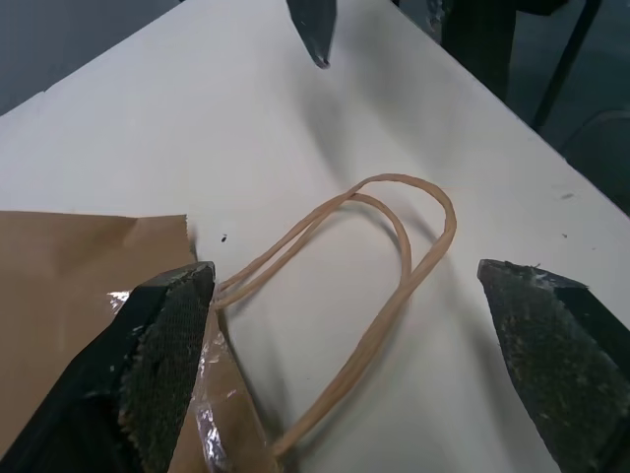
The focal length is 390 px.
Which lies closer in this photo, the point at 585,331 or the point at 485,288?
the point at 585,331

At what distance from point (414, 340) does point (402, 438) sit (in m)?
0.03

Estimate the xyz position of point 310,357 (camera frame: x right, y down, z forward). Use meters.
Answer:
(-0.001, 0.042, 0.138)

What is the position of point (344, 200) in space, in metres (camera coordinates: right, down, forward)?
(0.013, -0.017, 0.173)

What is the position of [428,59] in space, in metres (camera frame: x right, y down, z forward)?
(0.064, -0.101, 0.215)

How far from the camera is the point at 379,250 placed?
0.500ft

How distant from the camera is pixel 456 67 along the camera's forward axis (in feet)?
0.66

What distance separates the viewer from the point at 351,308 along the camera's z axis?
0.14 meters

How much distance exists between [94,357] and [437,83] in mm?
198

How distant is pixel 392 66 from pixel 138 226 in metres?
0.17

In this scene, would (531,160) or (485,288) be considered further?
(531,160)

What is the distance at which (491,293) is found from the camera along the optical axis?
0.313 feet

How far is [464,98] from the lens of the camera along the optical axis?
187 millimetres

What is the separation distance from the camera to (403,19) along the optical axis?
9.76 inches

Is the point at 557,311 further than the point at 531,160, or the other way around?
the point at 531,160

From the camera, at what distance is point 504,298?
0.294 ft

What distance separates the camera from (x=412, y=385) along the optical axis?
4.77 inches

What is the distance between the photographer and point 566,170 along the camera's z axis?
0.481 feet

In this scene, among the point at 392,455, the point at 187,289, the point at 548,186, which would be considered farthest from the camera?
the point at 548,186

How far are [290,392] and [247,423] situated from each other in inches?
0.67

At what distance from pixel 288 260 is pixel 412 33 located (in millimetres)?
168

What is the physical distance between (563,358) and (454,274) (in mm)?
68

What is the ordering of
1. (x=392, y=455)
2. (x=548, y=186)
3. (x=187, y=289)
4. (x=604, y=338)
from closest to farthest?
(x=604, y=338) → (x=187, y=289) → (x=392, y=455) → (x=548, y=186)
